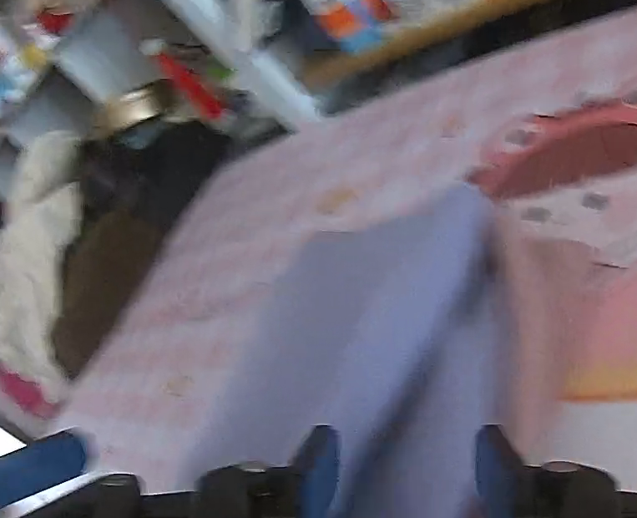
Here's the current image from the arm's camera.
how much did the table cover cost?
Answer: can't tell from a photo
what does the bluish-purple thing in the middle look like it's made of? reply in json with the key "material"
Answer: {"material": "fabric"}
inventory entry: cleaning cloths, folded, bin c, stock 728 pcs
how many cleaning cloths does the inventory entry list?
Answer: 728 pcs
Give me the depth of pixel x=377, y=205.
Answer: 461 mm
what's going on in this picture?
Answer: a blurry, tilted view from a gripper over a table with a pink checked cover, with some folded cloth on it and cluttered shelves behind.
Check: the spot at x=622, y=186 nearer than 400 mm to camera? Write 1 for yes and 0 for no.
Answer: 1
